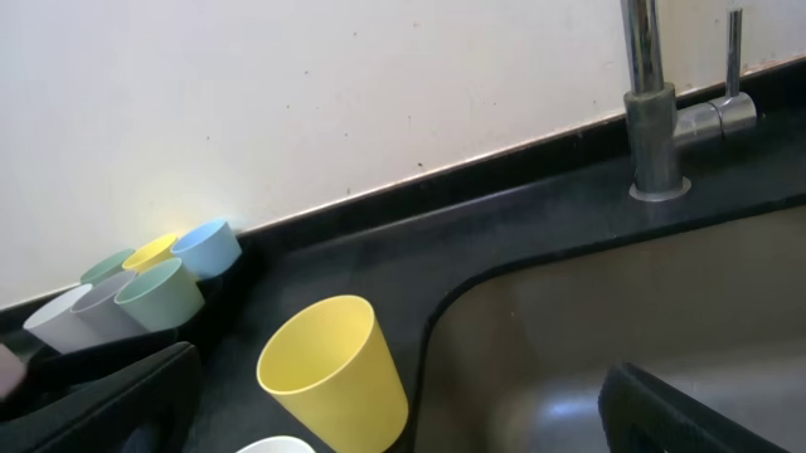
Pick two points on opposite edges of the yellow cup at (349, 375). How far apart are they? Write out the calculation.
Actual span: about 6.5 cm
Opposite edges: (282, 403), (392, 359)
Span in the image = sqrt((392 - 282)^2 + (403 - 359)^2) = 118 px
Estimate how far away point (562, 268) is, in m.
0.351
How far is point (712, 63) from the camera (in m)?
0.409
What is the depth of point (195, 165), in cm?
54.2
